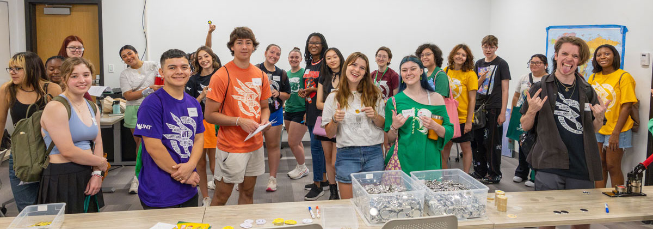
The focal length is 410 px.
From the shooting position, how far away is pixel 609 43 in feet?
13.4

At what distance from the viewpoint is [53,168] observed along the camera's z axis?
83.7 inches

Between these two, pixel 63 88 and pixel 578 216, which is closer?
pixel 578 216

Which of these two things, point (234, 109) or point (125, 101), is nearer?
point (234, 109)

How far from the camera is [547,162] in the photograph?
2.34 m

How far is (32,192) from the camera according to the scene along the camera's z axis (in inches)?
93.2

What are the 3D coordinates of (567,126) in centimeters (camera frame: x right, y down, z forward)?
(135, 7, 232)

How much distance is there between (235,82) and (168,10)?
4272 millimetres

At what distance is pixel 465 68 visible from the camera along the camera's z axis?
13.3 ft

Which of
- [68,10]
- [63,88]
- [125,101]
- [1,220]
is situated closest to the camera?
[1,220]

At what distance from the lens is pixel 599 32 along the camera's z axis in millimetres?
4250

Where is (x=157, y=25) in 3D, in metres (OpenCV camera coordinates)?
(-2.55, -1.34, 6.26)

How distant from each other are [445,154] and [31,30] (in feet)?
19.8

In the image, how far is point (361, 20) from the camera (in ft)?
22.0

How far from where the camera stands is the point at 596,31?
432 centimetres

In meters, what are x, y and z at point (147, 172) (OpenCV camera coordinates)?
(-0.90, 0.29, 2.09)

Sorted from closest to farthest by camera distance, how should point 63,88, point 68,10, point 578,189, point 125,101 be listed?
point 578,189 → point 63,88 → point 125,101 → point 68,10

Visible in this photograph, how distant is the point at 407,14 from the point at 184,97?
5.26 meters

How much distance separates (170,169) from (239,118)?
0.61 meters

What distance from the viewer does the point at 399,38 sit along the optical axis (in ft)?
22.3

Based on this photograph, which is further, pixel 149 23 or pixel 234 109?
pixel 149 23

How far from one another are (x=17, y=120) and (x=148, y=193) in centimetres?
126

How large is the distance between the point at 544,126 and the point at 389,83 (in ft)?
5.78
